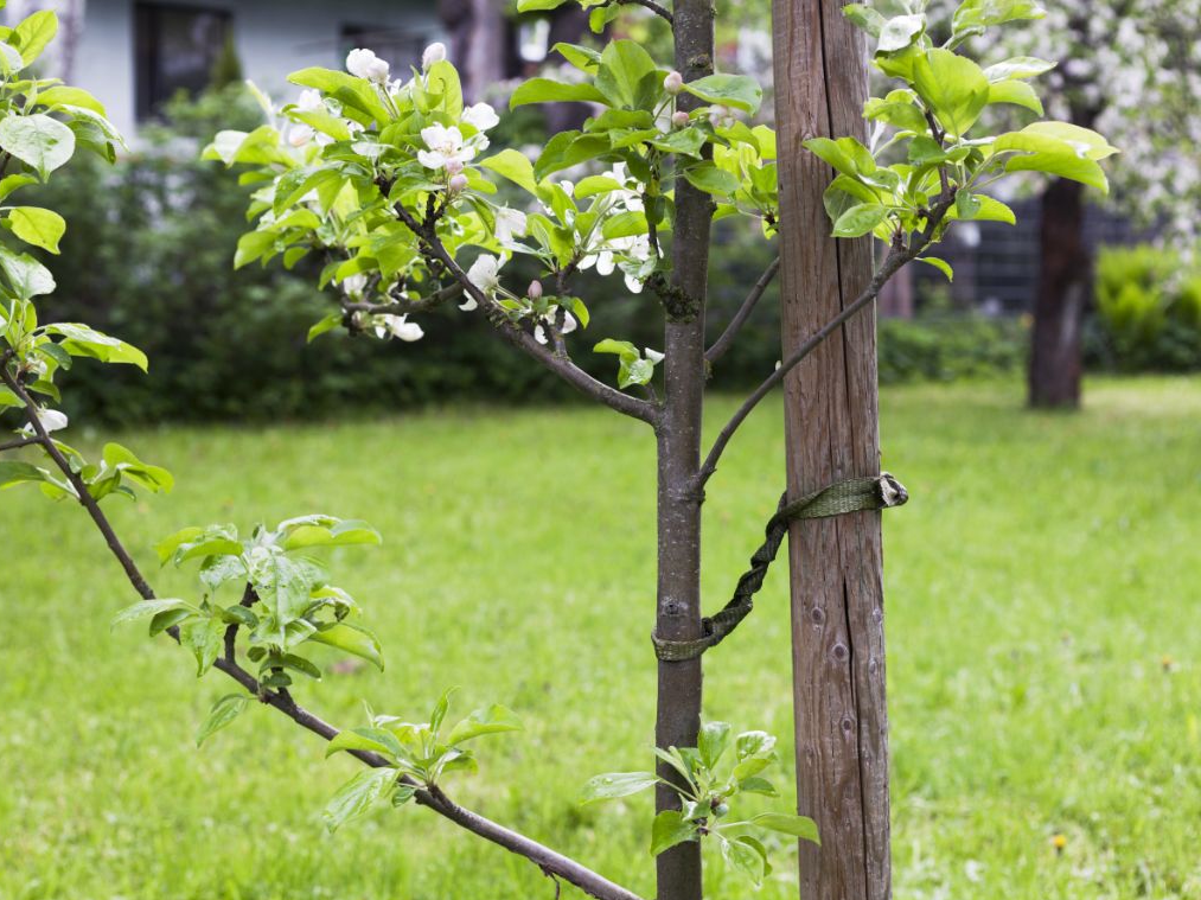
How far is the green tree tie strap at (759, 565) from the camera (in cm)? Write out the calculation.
Opposite edges: (654, 650), (891, 473)
True size ~ 33.0 cm
Apparent size = sqrt((891 - 654)**2 + (650 - 473)**2) = 296 px
Focal length ~ 1250 px
Distance from the camera = focal length * true size / apparent size = 1250 * 33.0 / 296 = 139.4 cm
